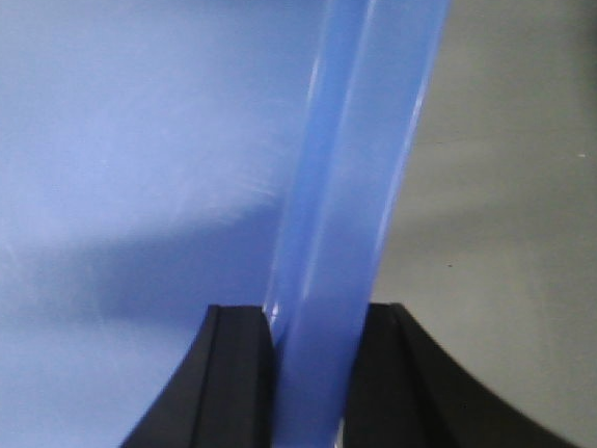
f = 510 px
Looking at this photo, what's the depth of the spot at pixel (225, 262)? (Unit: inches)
About 5.8 in.

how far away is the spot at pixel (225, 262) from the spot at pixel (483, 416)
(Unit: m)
About 0.089 m.

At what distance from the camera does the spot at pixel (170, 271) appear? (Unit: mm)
About 143 mm.

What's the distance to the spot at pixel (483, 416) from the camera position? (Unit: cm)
About 7.2 cm.

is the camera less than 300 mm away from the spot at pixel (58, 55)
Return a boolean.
True

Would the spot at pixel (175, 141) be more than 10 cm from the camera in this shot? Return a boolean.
True

